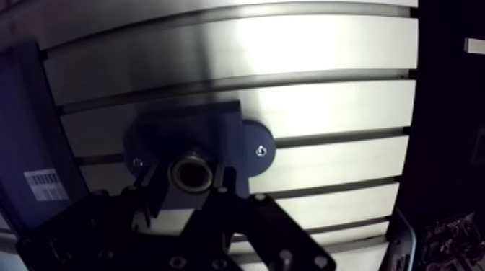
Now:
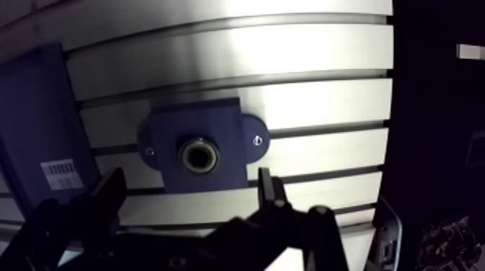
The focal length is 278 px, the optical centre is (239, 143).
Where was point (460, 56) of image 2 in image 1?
[469, 51]
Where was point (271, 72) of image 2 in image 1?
[278, 71]
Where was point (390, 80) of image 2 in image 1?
[413, 82]
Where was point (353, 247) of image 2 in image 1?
[363, 263]
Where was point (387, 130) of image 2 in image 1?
[407, 137]
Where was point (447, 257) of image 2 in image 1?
[451, 254]
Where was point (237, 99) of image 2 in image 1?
[238, 102]
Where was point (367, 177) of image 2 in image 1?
[383, 189]
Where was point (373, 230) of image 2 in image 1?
[386, 244]
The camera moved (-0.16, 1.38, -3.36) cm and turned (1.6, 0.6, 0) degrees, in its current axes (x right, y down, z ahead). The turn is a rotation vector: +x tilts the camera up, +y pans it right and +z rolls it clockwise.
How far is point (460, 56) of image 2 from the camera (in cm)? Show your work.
Match in image 1: (469, 51)
Lens distortion: too large to triangulate
Depth: about 108.0 cm
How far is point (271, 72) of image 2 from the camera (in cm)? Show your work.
Match in image 1: (278, 71)
Lens distortion: small
Corrected for the turn = (278, 71) rotated by (-1.6, -0.6, 0) degrees = (275, 79)
Shift in y = 79 - 72 = 7 px, too small to triangulate
Depth: about 22.2 cm
